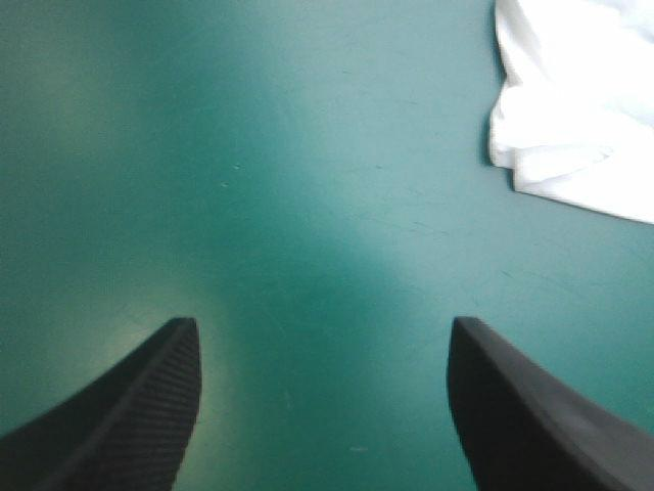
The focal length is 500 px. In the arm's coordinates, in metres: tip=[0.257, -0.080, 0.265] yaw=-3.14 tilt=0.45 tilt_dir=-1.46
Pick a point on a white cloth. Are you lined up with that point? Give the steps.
White cloth: pixel (573, 115)
Going straight down, the gripper lands at: (342, 297)
Gap right in the picture: about 0.141 m
Gap up in the picture: about 0.106 m
Picture right, in the arm's axes = (cos(yaw), sin(yaw)) = (cos(-3.14), sin(-3.14)) = (-1.000, -0.002)
Picture up, in the arm's axes = (-sin(yaw), cos(yaw)) = (0.002, -1.000)
Move = gap right * picture right + gap up * picture up = 0.141 * (-1.000, -0.002) + 0.106 * (0.002, -1.000) = (-0.141, -0.106) m
Goal = tip + move = (0.257, -0.080) + (-0.141, -0.106) = (0.116, -0.186) m
Length of the move = sqrt((-0.141)^2 + (-0.106)^2) = 0.176 m
Lined up (within 0.02 m)? 0.176 >= 0.02, so no
